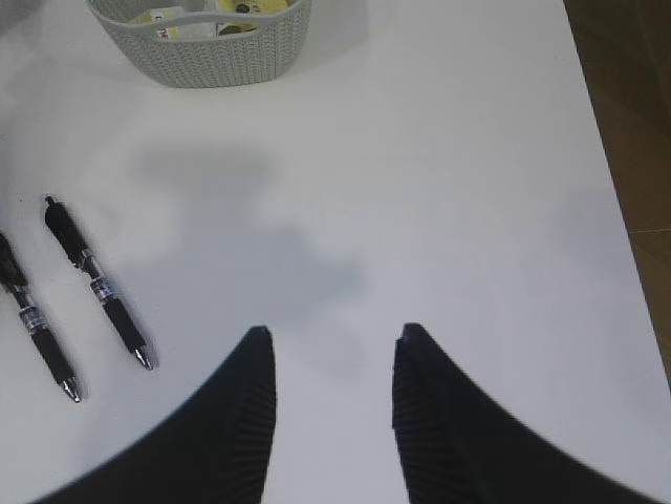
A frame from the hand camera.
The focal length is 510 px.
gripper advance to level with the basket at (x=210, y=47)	27.0cm
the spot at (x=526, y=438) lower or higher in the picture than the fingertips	Lower
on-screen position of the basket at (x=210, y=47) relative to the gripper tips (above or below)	Above
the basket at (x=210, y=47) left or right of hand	Left
